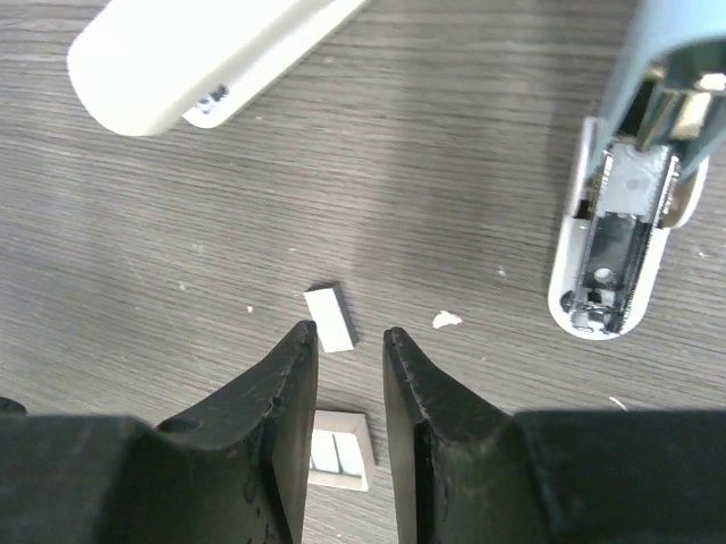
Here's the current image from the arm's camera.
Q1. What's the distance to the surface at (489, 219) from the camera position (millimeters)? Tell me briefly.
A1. Seen from the camera, the surface at (489, 219) lies at a depth of 157 mm.

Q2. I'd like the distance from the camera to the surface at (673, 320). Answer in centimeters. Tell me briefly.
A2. The distance between the lens and the surface at (673, 320) is 14.8 cm.

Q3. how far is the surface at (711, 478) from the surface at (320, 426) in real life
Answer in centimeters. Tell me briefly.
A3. The estimated distance from the surface at (711, 478) to the surface at (320, 426) is 18.4 cm.

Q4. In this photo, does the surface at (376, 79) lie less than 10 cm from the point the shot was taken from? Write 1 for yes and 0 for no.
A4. 0

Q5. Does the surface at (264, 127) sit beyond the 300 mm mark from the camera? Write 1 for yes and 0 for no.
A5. 0

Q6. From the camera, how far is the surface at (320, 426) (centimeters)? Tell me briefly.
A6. The estimated depth of the surface at (320, 426) from the camera is 20.3 cm.

